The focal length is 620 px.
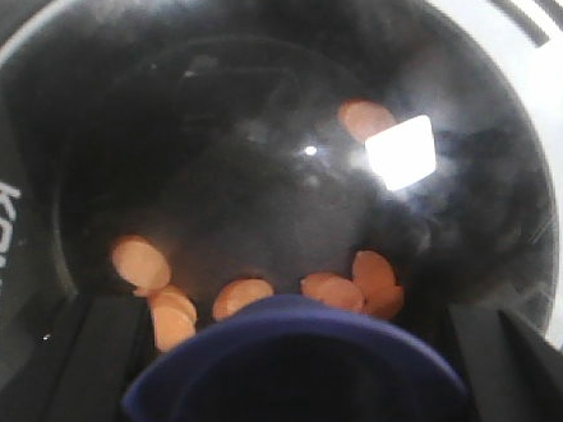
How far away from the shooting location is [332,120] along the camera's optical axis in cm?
23.7

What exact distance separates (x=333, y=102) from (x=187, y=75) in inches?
2.15

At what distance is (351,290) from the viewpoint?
25.1cm

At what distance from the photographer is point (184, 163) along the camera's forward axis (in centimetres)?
24.6

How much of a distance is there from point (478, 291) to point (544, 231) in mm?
39

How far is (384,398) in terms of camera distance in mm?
92

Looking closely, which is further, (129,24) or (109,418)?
(129,24)

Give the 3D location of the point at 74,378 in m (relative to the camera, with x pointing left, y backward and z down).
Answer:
(0.029, -0.088, 0.023)

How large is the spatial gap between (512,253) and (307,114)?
9.4cm

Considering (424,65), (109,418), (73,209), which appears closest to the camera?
(109,418)

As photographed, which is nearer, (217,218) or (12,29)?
(12,29)

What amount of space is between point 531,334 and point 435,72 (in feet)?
0.32

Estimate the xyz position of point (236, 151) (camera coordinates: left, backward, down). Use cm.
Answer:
(1.8, -24.6, -2.4)

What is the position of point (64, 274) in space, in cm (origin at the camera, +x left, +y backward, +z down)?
(8.0, -23.3, 2.3)

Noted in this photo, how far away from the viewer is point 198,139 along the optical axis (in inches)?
9.57

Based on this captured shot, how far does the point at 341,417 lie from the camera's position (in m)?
0.09

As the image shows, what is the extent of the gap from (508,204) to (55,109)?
139 mm

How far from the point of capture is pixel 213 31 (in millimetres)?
207

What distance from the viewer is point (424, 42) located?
159 mm

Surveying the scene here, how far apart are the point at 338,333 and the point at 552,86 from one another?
88mm

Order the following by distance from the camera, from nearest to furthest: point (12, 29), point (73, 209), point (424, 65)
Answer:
point (12, 29) → point (424, 65) → point (73, 209)

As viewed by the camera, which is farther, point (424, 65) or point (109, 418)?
point (424, 65)

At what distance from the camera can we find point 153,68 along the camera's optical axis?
21.9 cm
